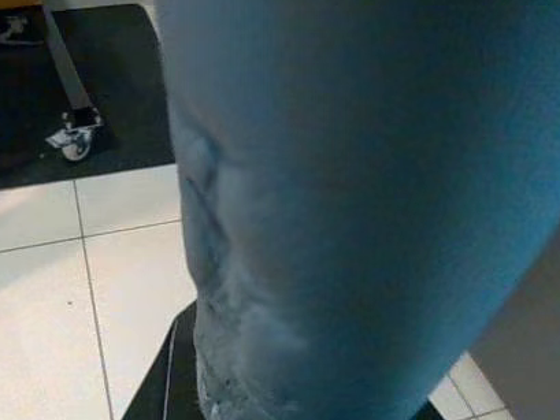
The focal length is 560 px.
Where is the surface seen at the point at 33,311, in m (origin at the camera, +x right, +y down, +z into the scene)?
(-0.436, 0.178, 0.920)

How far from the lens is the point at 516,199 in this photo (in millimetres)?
57

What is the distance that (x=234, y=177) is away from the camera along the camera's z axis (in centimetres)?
5.7

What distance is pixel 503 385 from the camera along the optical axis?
3.148ft

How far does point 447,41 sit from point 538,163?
0.015m

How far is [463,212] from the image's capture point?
0.056 meters

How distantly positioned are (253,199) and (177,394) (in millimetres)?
32

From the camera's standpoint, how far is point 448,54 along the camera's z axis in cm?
5.3

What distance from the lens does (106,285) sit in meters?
1.042

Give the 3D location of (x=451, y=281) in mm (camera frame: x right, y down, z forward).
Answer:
(17, 7, 58)

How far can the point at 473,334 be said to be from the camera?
66 millimetres

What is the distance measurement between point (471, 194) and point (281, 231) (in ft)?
0.062

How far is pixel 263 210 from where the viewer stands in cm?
5.7

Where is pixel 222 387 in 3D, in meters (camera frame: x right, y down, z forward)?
(-0.006, 0.020, 0.060)

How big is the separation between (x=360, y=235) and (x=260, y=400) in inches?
0.85

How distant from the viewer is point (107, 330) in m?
0.957

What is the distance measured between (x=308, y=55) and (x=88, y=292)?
3.321ft
